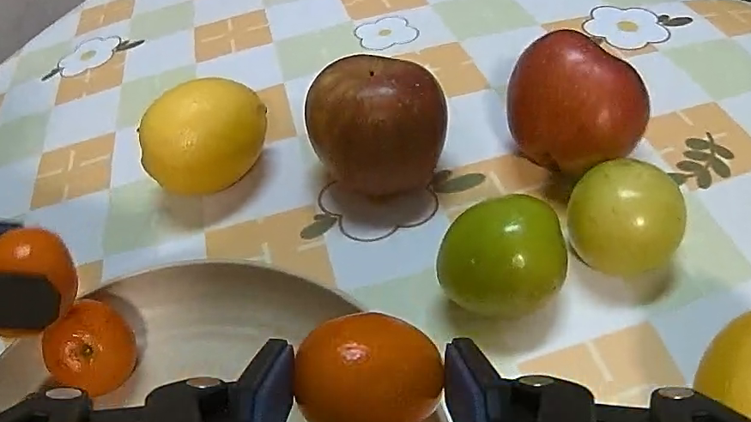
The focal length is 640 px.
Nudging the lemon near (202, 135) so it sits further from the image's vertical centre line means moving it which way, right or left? Left.
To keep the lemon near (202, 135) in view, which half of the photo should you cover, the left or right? Right.
